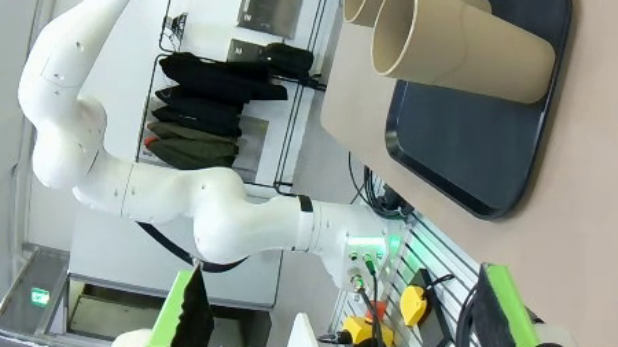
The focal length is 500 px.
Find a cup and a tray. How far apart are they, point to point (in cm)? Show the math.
Cup: at (438, 40), depth ≈ 38.4 cm
Tray: at (471, 144), depth ≈ 55.0 cm
Difference across the image ≈ 11.5 cm
Depth difference = 55.0 − 38.4 = 16.6 cm
Straight-line distance = √(difference across the image² + depth difference²) = √(11.5² + 16.6²) = 20.2 cm
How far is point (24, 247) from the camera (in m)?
4.250
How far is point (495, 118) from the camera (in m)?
0.515
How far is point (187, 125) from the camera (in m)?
3.875
